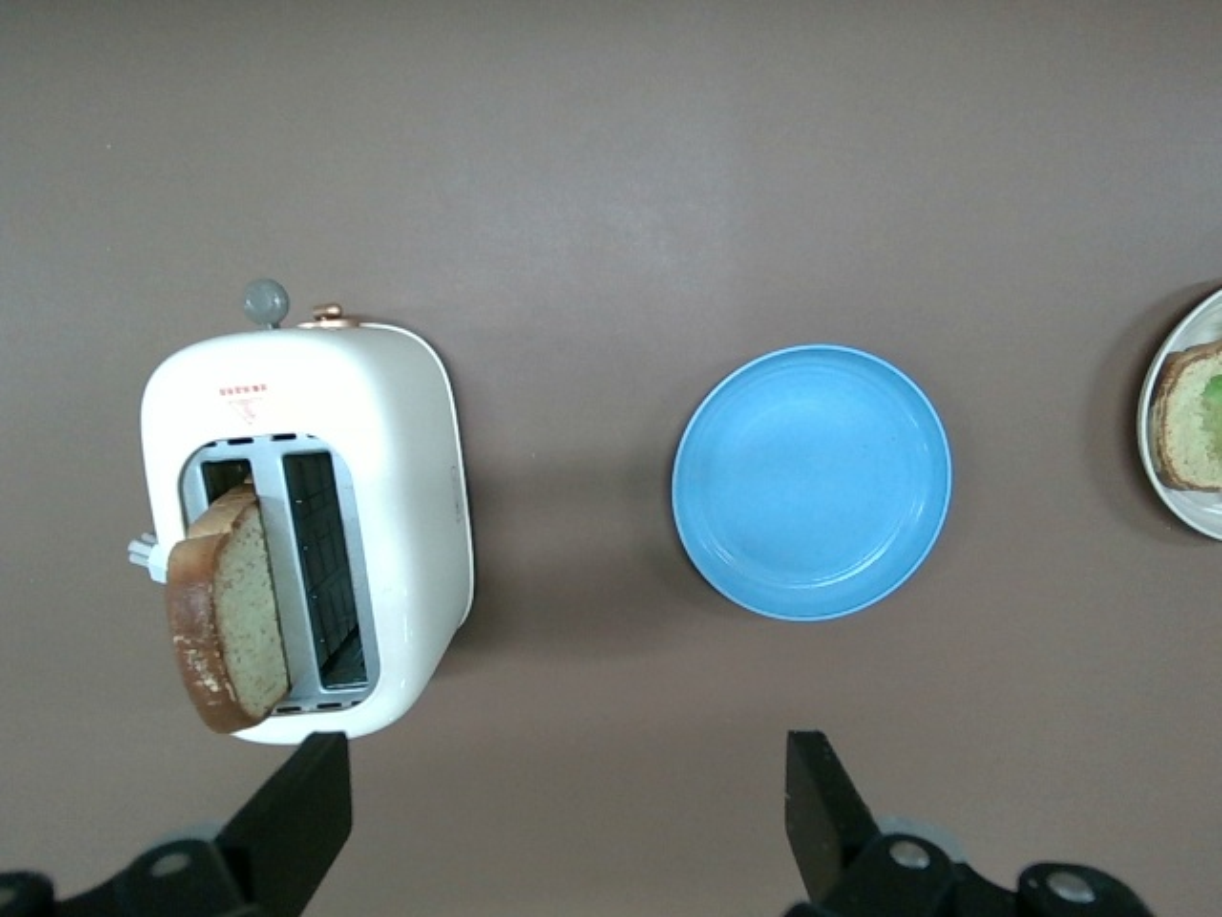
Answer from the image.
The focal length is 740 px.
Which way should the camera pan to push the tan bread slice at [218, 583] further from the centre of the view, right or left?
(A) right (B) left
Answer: A
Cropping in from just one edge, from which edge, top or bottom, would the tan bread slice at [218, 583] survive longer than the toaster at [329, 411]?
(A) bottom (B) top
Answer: B
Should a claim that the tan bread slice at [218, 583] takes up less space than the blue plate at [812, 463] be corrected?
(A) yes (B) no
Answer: B
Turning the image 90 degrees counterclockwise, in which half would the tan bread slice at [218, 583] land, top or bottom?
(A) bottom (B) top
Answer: A
